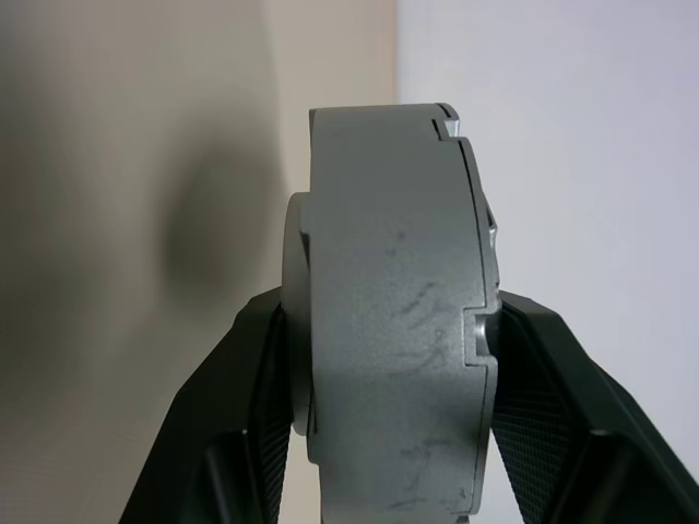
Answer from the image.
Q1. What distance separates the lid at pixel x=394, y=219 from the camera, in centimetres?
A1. ~7.3 centimetres

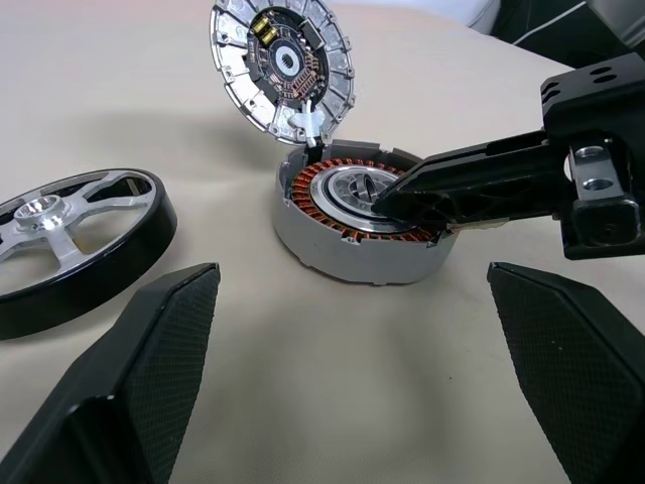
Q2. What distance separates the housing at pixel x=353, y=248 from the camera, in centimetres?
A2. ~16.1 centimetres

